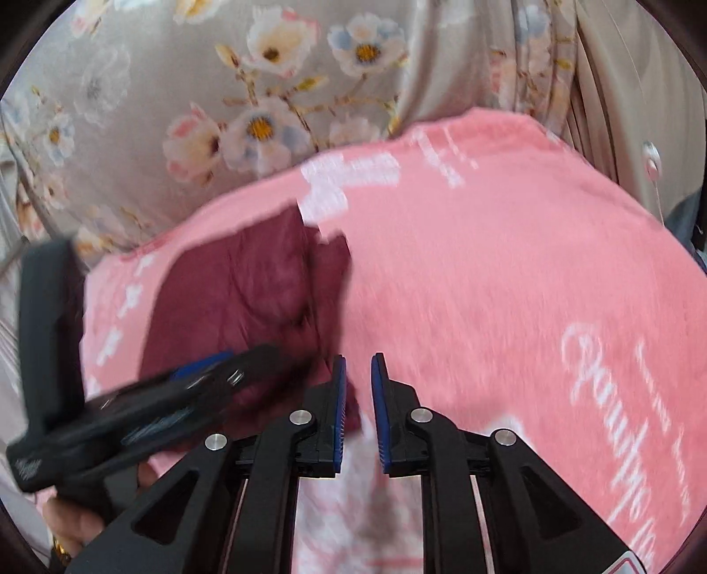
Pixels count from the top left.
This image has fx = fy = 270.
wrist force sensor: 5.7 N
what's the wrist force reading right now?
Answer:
5.7 N
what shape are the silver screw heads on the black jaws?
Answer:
Round
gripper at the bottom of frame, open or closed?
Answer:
It's slightly open, with a narrow gap between the two fingertips.
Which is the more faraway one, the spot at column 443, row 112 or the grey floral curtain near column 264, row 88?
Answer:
the spot at column 443, row 112
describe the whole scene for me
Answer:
A folded maroon fabric item sits on a pink surface printed with white lettering, with floral fabric hanging behind it. A black handheld device, with part of a hand visible, reaches in from the left. Two black jaws with blue inner edges come up from the bottom of the frame.
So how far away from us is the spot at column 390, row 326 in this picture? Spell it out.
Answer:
two hundred sixty-five millimetres
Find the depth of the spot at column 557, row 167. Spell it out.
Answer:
three hundred seventy-one millimetres
